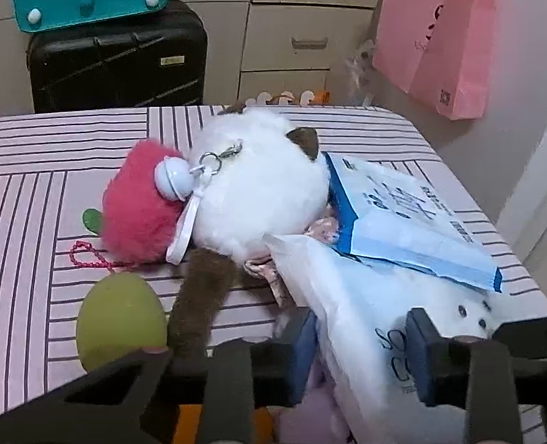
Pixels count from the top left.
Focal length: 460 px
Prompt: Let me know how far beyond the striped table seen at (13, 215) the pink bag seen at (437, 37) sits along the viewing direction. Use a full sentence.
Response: How much farther the pink bag seen at (437, 37) is than the striped table seen at (13, 215) from the camera: 0.542 metres.

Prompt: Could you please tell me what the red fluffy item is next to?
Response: The red fluffy item is next to the white and brown plush toy.

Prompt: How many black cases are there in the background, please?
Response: One black case.

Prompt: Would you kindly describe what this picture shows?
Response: A gripper reaches over a striped surface holding a white and brown plush toy, a red fluffy item, a green rounded object and blue-and-white packages, with a black case and drawers behind.

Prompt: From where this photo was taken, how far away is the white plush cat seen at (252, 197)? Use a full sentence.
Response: Along the camera's viewing axis, the white plush cat seen at (252, 197) is 0.205 metres out.

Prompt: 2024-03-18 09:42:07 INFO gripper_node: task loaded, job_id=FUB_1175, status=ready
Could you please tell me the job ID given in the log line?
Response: FUB_1175

